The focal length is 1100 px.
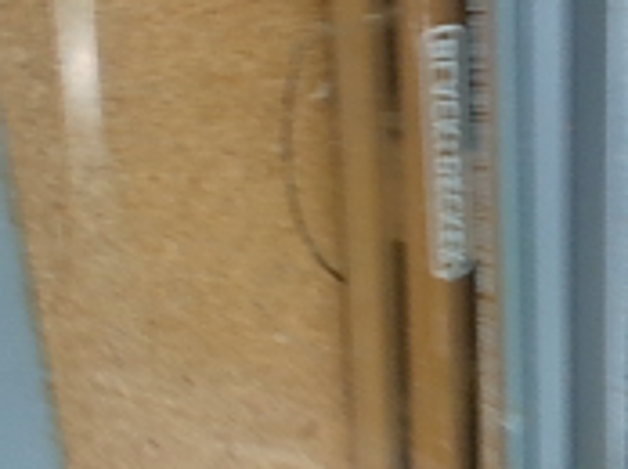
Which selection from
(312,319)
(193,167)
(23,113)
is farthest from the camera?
(312,319)

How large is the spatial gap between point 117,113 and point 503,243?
9.9 centimetres

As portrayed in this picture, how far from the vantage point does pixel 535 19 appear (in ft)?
0.858

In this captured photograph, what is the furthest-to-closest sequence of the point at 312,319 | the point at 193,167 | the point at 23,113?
the point at 312,319 > the point at 193,167 > the point at 23,113

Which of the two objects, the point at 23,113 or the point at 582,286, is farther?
the point at 582,286

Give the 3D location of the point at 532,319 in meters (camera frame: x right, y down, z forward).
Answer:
(0.057, 0.022, 0.287)

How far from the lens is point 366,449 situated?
0.352 metres

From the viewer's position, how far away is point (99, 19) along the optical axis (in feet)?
0.820

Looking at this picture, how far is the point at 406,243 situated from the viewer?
0.316 m

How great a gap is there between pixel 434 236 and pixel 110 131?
8.0 centimetres

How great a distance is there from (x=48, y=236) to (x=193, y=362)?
0.201 ft

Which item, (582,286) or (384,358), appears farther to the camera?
(384,358)

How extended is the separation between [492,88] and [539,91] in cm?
1.5

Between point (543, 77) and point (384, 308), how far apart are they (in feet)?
0.304

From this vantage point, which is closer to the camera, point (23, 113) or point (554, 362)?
point (23, 113)

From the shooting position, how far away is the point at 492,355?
0.285m

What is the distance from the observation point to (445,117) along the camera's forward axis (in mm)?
253

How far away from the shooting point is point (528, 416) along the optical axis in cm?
29.7

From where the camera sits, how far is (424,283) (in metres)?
0.314

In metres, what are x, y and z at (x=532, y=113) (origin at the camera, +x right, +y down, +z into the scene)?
(0.053, -0.029, 0.269)

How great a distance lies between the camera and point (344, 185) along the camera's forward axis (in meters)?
0.324

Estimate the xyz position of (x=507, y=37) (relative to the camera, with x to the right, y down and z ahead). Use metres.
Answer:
(0.045, -0.046, 0.258)

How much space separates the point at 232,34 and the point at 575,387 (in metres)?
0.133
